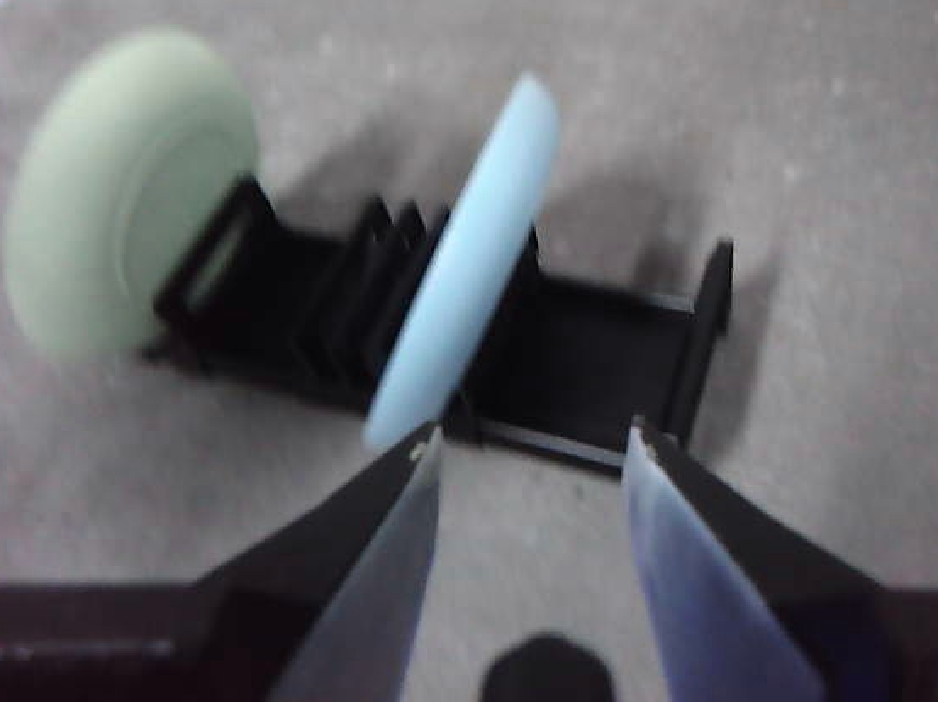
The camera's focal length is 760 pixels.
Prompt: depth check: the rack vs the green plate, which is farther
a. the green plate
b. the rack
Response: b

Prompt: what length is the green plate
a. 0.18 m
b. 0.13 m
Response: a

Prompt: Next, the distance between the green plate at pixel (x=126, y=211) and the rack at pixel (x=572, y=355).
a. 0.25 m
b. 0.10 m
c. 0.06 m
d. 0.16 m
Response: a

